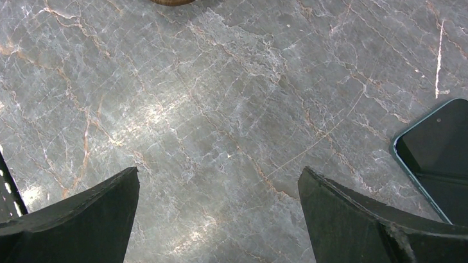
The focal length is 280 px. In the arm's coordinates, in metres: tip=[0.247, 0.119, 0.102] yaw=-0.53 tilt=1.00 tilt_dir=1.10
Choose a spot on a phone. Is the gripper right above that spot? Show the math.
Phone: pixel (444, 147)
Spot straight below the gripper: (229, 171)
Gap right in the picture ≈ 0.171 m
Gap up in the picture ≈ 0.019 m
Picture right, in the arm's axes = (cos(yaw), sin(yaw)) = (cos(-0.53), sin(-0.53)) = (0.863, -0.506)
Picture up, in the arm's axes = (-sin(yaw), cos(yaw)) = (0.506, 0.863)
Move = gap right * picture right + gap up * picture up = 0.171 * (0.863, -0.506) + 0.019 * (0.506, 0.863) = (0.157, -0.070) m
New position = tip + move = (0.247, 0.119) + (0.157, -0.070) = (0.404, 0.049) m
Length of the move = sqrt(0.157^2 + (-0.070)^2) = 0.172 m
Lined up (within 0.02 m)? 0.172 >= 0.02, so no
